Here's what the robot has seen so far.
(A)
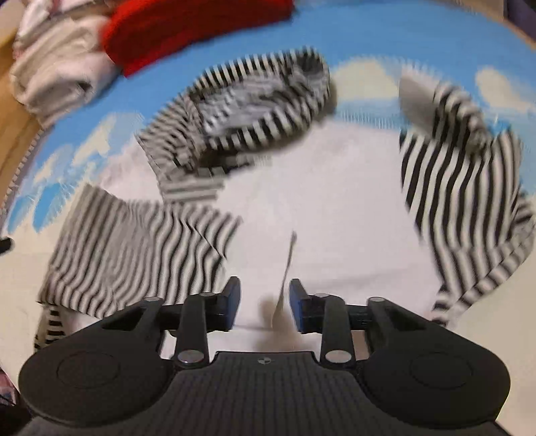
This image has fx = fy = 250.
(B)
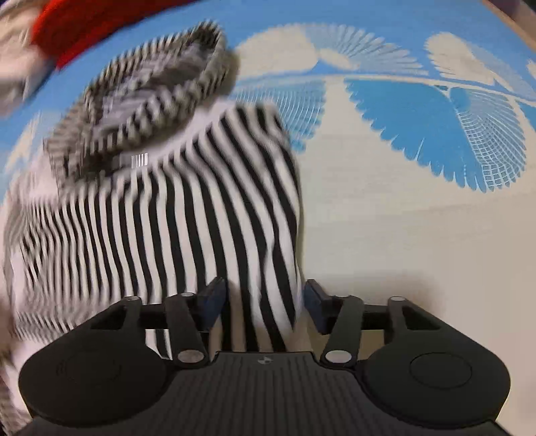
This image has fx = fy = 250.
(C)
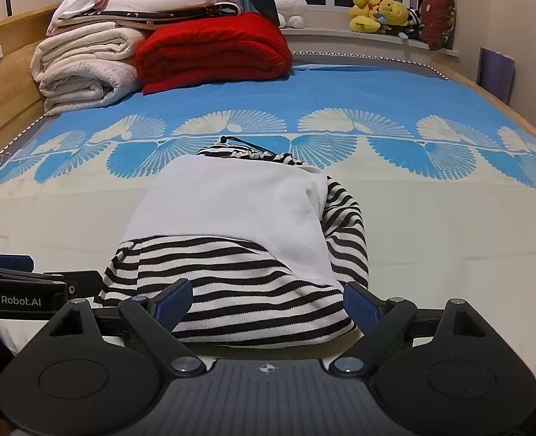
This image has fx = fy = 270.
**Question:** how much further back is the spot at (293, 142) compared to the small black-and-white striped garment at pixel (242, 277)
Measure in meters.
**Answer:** 0.305 meters

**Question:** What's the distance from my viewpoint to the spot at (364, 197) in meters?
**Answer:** 0.406 meters

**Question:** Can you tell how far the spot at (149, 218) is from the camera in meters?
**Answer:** 0.291 meters

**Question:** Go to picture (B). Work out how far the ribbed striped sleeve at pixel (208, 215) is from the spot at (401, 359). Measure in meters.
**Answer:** 0.175 meters

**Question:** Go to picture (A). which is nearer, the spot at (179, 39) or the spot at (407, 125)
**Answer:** The spot at (407, 125)

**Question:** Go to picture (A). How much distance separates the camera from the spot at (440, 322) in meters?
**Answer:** 0.168 meters

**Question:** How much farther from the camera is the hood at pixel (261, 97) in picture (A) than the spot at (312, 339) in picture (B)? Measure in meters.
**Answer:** 0.127 meters

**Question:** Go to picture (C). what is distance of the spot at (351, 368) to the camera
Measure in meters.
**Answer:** 0.055 meters

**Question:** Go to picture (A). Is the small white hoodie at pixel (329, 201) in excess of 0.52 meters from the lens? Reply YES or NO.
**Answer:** NO

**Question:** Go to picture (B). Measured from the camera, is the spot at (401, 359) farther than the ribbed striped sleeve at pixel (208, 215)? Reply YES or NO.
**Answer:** NO

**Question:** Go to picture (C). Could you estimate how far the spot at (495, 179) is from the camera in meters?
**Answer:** 0.432 meters

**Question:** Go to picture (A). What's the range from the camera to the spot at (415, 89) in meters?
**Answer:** 0.217 meters

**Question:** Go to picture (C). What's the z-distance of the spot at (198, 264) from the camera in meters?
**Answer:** 0.245 meters

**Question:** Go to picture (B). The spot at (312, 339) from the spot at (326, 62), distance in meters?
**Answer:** 0.294 meters

